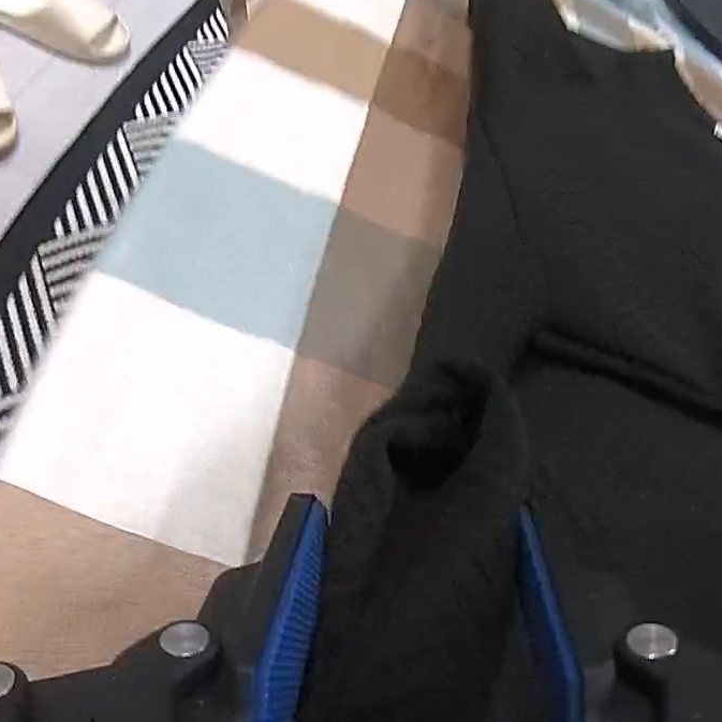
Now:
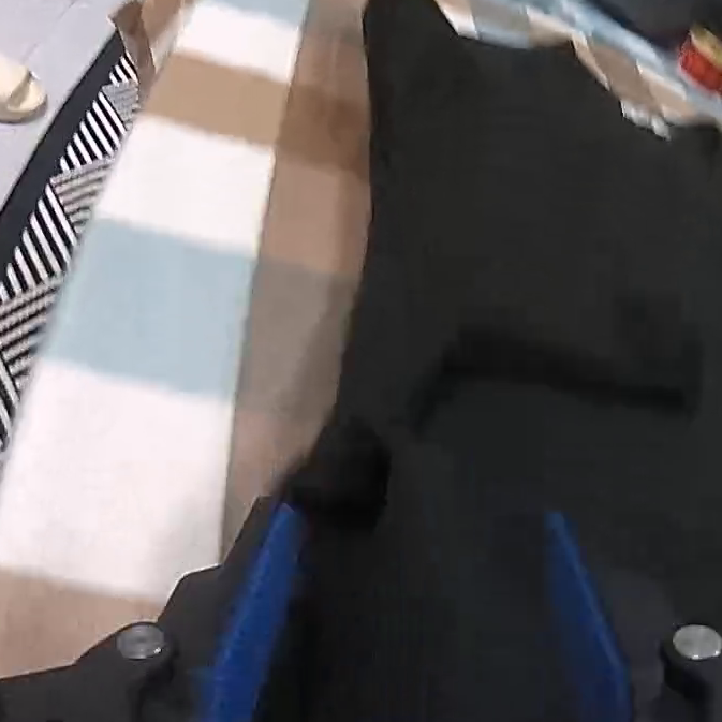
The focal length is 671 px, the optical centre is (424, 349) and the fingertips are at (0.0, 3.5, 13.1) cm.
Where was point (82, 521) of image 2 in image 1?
[107, 450]
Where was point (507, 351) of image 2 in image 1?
[590, 344]
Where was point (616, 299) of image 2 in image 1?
[699, 313]
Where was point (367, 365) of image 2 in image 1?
[444, 333]
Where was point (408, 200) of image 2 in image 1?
[501, 176]
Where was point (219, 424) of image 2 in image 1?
[274, 372]
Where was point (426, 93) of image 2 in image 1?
[529, 75]
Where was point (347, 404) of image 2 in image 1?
[425, 363]
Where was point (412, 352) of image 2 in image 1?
[493, 327]
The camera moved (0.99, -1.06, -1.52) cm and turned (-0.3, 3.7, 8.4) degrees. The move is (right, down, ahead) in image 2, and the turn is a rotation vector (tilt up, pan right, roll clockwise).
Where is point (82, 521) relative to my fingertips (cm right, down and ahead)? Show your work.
Same point in image 1: (107, 450)
Lens distortion: too large to triangulate
Depth by eye ~ 15.5 cm
Right of the camera ~ -9.0 cm
Down from the camera ~ 4.5 cm
From the fingertips = (right, down, depth) - fingertips = (-9.0, 4.5, 15.5) - (0.0, 3.5, 13.1) = (-9.0, 1.0, 2.4) cm
Between the fingers? no
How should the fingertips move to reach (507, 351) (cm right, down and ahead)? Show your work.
Same point in image 1: (590, 344)
Lens distortion: small
Corrected for the turn = (590, 344) rotated by (0.3, -3.7, -8.4) degrees = (542, 320)
Disparity in x = 542 - 507 = 35 px
Pixels from centre = 542 - 424 = 118 px
Depth = (focal length * move right - pixels from centre * move ahead) / disparity = (671 * 0.99 - 118 * (-1.52)) / 35 = (664.29 - (-179.36)) / 35 = 843.65 / 35 = 24.1 cm
Right of the camera = (x - centre x) * depth / focal length = (507 - 424) * 24.1 / 671 = 3.0 cm
Down from the camera = (y - centre y) * depth / focal length = (351 - 349) * 24.1 / 671 = 0.1 cm
From the fingertips = (right, down, depth) - fingertips = (3.0, 0.1, 24.1) - (0.0, 3.5, 13.1) = (3.0, -3.4, 11.0) cm
Between the fingers? no
